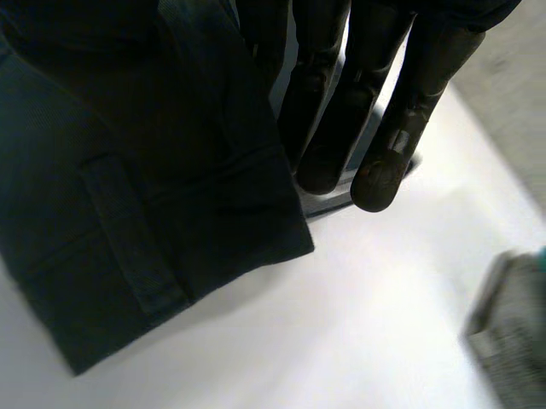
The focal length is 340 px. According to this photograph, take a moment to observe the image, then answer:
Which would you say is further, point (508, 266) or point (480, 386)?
point (508, 266)

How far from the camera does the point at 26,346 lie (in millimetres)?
127

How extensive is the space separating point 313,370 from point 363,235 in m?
0.113

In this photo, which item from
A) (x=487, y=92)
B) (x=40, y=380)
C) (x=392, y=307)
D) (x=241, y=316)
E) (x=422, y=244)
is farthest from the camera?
(x=487, y=92)

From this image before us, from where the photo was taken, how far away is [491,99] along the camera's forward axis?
1.876 ft

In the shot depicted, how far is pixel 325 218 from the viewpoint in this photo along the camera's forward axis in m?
0.248

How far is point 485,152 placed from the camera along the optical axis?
1.798 ft

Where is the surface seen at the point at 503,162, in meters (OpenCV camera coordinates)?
(0.409, -0.069, 0.583)

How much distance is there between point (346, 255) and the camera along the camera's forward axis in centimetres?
24.4

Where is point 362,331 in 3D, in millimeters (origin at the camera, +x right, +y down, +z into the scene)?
(61, 85, 220)

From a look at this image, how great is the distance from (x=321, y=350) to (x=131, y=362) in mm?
106

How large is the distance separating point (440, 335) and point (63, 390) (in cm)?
25.4

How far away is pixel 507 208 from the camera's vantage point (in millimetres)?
482

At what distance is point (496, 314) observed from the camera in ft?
0.879

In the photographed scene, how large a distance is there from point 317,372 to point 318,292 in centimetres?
4.7

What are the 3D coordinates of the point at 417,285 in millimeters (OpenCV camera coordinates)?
(121, 69, 273)

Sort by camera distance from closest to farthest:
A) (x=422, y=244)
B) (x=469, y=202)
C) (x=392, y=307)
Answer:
(x=392, y=307) → (x=422, y=244) → (x=469, y=202)

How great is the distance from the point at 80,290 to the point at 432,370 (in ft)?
0.774

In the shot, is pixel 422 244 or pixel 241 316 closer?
pixel 241 316

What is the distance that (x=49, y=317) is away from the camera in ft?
0.421

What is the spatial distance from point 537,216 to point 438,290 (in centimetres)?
40.6

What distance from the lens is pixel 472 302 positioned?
1.009 feet
